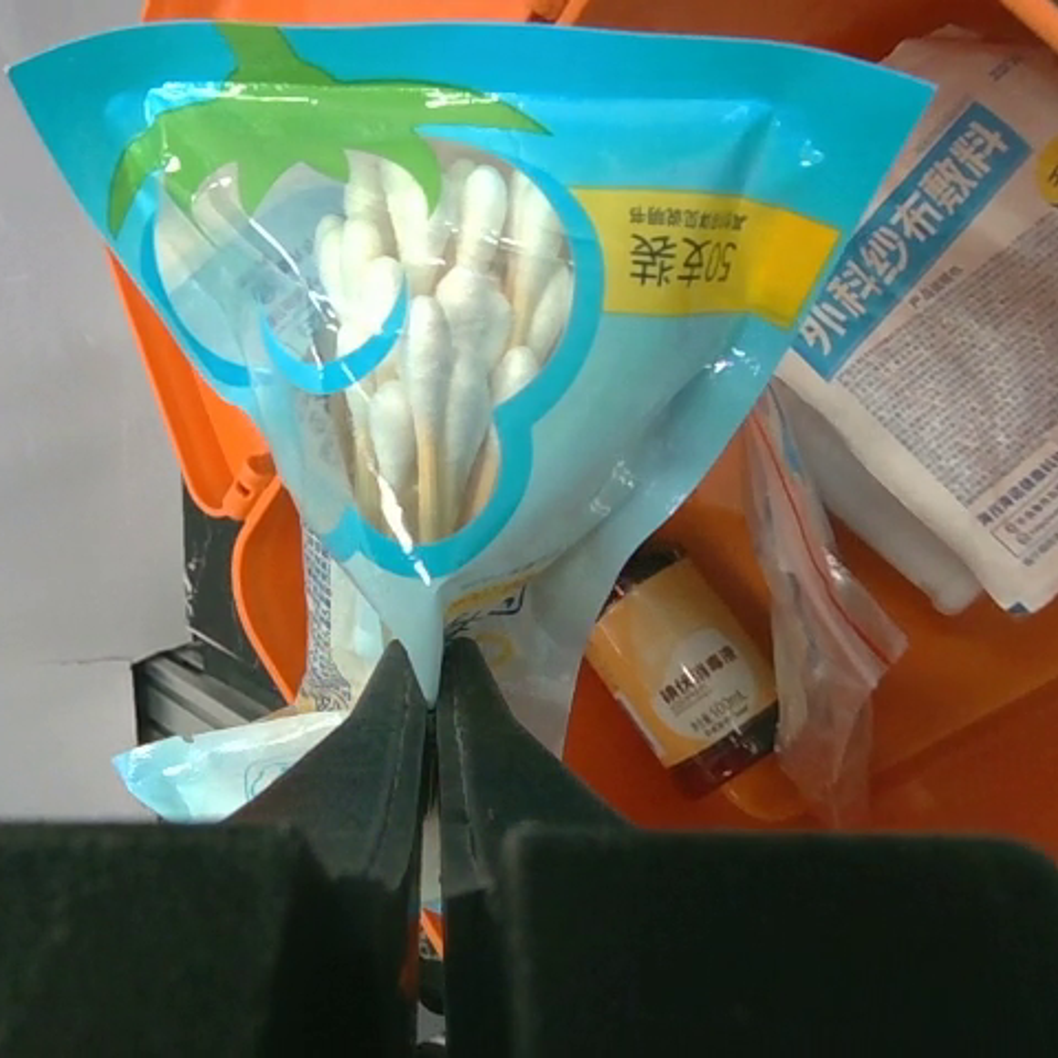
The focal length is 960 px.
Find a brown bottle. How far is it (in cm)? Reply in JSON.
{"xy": [682, 666], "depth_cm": 27.0}
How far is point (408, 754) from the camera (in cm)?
9.8
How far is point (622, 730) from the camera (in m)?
0.30
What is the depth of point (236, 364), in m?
0.12
